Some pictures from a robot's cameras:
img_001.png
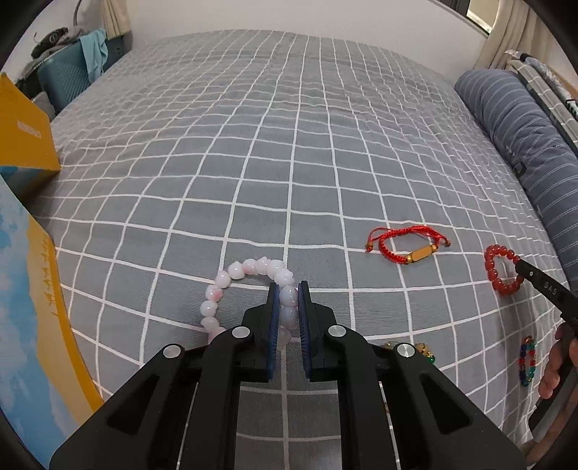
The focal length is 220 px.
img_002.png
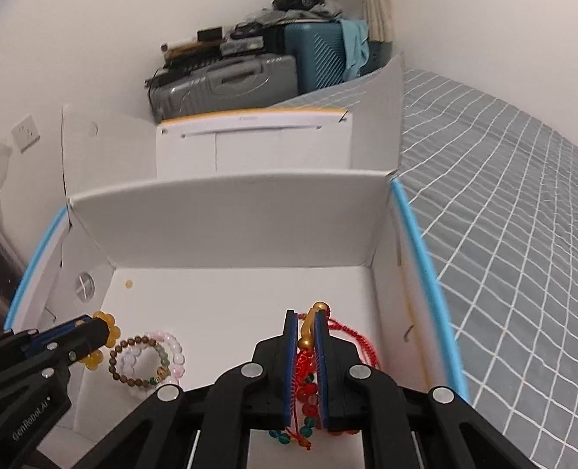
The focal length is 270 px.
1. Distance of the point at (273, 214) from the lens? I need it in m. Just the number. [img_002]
0.239
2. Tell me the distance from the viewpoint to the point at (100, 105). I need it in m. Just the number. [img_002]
0.631
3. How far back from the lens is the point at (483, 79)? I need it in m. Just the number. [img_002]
0.704
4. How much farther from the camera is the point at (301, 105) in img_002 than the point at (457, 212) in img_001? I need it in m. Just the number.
0.482
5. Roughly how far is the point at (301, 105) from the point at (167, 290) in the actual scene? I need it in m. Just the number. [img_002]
0.641
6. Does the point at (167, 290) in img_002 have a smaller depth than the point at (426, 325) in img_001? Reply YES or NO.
NO
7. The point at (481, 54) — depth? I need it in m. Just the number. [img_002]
0.644
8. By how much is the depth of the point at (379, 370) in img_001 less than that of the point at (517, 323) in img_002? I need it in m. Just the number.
0.149
